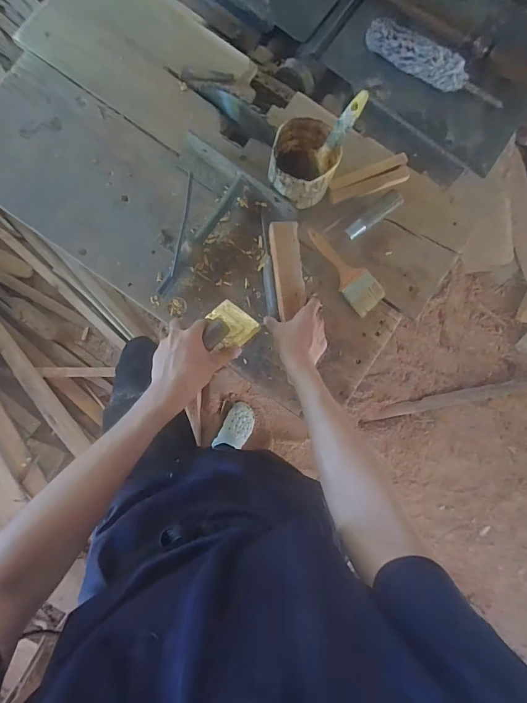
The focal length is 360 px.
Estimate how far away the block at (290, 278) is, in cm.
64.2
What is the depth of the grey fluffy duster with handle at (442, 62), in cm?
78.1
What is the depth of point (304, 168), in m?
0.61
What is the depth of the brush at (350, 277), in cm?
70.2
